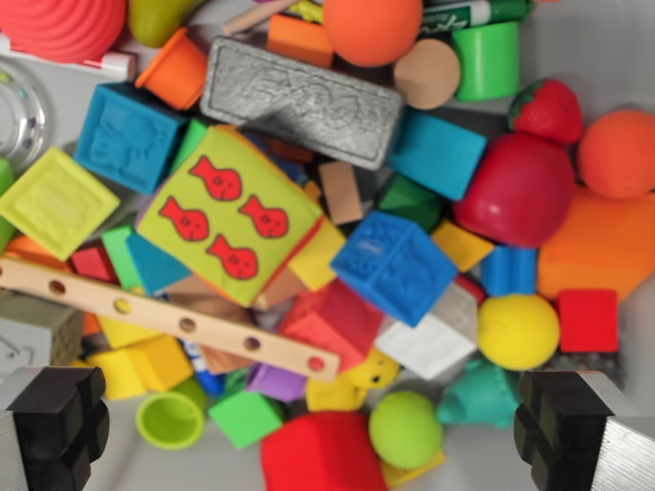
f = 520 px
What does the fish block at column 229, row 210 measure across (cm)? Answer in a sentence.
The real-world width of the fish block at column 229, row 210 is close to 8.0 cm.
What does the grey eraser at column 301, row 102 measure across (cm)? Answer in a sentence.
The real-world width of the grey eraser at column 301, row 102 is close to 4.8 cm.
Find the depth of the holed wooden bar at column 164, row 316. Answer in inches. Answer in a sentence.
The holed wooden bar at column 164, row 316 sits 15.6 in from the camera.
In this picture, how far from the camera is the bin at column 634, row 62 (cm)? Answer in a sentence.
The distance from the camera to the bin at column 634, row 62 is 37.0 cm.
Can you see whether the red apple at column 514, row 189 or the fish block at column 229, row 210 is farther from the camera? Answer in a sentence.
In terms of distance to the camera, between the red apple at column 514, row 189 and the fish block at column 229, row 210 the larger belongs to the red apple.
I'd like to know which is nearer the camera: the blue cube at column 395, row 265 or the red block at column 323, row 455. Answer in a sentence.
Of the red block at column 323, row 455 and the blue cube at column 395, row 265, the one nearer the lens is the blue cube.
